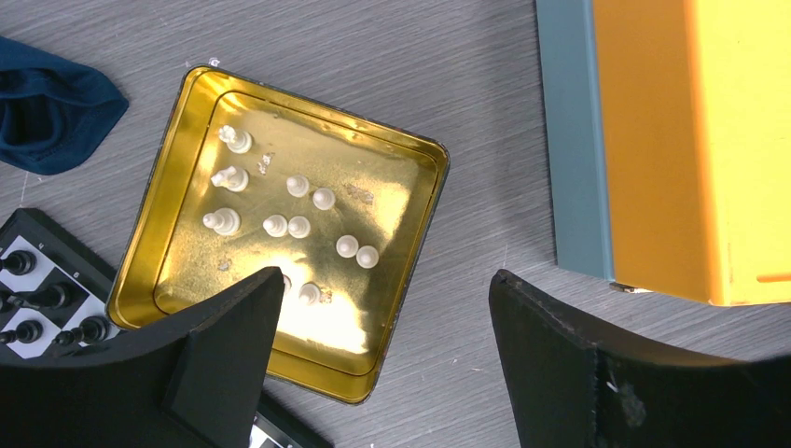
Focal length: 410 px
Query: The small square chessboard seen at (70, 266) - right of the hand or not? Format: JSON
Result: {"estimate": false}
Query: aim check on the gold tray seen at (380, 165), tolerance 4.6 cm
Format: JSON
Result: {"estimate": false}
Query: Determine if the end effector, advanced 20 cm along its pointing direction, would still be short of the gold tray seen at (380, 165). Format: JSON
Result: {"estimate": false}
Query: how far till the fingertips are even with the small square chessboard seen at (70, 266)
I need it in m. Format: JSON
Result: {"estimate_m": 0.08}
